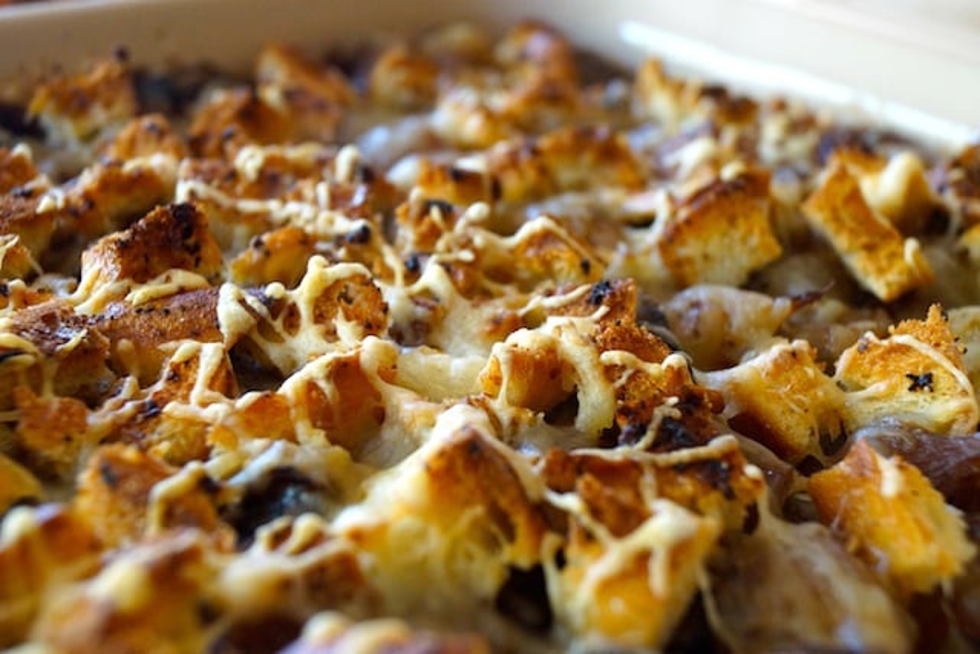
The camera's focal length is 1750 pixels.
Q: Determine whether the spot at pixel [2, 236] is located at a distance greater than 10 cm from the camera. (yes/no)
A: yes
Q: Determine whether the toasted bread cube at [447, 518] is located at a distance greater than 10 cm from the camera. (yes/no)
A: yes
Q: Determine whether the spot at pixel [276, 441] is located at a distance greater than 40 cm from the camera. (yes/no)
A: no
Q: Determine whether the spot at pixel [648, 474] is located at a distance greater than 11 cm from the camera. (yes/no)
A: yes
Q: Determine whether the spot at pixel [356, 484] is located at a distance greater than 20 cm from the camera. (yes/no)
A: yes
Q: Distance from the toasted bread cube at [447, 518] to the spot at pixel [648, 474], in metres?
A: That's roughly 0.030 m.
